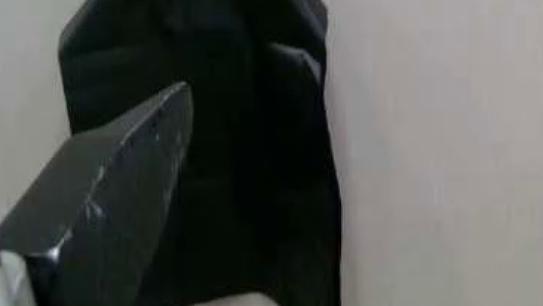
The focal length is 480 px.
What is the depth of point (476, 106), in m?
0.527
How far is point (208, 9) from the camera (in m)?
0.501
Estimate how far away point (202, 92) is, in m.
0.509
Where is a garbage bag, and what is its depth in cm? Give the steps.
Position in the image: (205, 5)
Endpoints: (62, 76), (325, 56)
Apparent size = sqrt((325 - 62)^2 + (76 - 56)^2) = 264 px
Actual size: about 25.5 cm
Distance = focal length * actual size / apparent size = 480 * 25.5 / 264 = 46.4 cm
